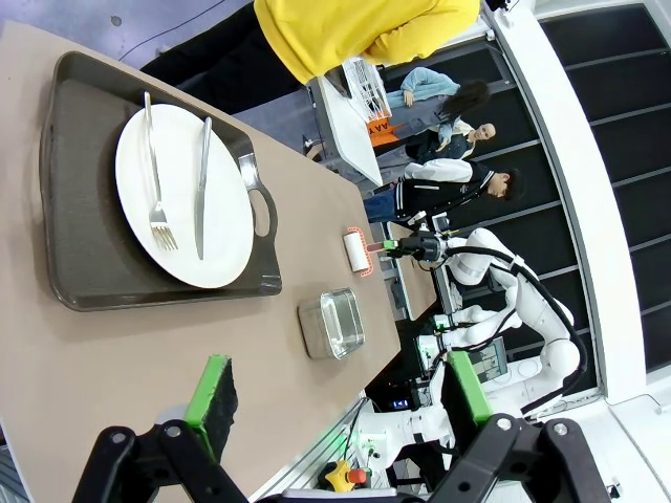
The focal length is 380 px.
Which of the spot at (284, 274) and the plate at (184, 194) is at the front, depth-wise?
the plate at (184, 194)
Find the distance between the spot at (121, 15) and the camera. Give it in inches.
56.0 inches
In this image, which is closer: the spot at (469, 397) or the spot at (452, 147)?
the spot at (469, 397)
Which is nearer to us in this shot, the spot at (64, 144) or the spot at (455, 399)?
the spot at (455, 399)
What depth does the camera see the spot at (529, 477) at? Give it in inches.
3.5 inches
